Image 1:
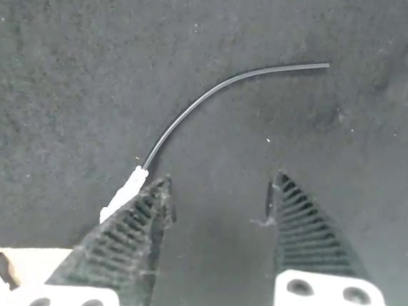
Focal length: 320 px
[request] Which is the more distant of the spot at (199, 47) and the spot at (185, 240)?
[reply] The spot at (185, 240).
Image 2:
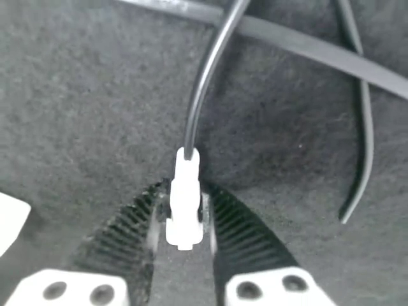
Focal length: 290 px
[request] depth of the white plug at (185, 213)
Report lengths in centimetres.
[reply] 11.3 cm.
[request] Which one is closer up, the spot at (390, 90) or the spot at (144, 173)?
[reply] The spot at (390, 90).
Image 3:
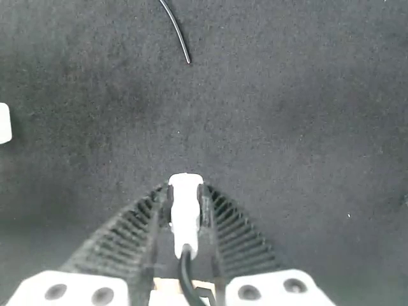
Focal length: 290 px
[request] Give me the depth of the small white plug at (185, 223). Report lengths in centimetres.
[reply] 11.6 cm.
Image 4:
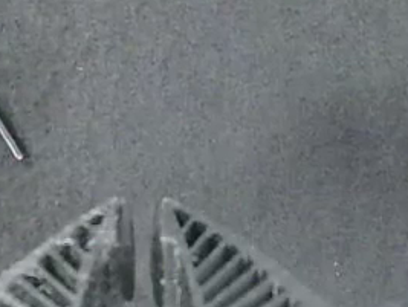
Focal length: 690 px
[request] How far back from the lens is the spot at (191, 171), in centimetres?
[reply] 21.1 cm.
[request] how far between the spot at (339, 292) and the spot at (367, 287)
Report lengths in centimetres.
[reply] 0.8 cm.
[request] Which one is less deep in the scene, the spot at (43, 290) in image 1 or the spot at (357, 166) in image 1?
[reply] The spot at (43, 290) in image 1.
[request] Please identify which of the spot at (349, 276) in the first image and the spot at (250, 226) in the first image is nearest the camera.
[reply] The spot at (349, 276) in the first image.
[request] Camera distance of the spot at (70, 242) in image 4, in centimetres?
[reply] 11.5 cm.
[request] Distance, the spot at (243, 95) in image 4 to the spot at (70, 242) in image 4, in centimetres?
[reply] 10.8 cm.
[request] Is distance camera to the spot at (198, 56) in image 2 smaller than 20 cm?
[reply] Yes.
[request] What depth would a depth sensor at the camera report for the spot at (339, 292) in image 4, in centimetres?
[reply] 20.9 cm.
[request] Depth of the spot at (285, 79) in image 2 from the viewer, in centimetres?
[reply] 9.0 cm.
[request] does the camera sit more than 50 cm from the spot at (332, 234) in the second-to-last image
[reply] No.
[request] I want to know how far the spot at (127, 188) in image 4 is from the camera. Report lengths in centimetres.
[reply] 20.9 cm.
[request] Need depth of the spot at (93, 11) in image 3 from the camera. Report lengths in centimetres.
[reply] 20.1 cm.
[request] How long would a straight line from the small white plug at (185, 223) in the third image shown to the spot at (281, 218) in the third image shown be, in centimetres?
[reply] 14.5 cm.
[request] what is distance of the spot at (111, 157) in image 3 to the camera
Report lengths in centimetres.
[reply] 22.7 cm.
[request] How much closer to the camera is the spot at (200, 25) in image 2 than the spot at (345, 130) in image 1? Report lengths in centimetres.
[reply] 12.2 cm.
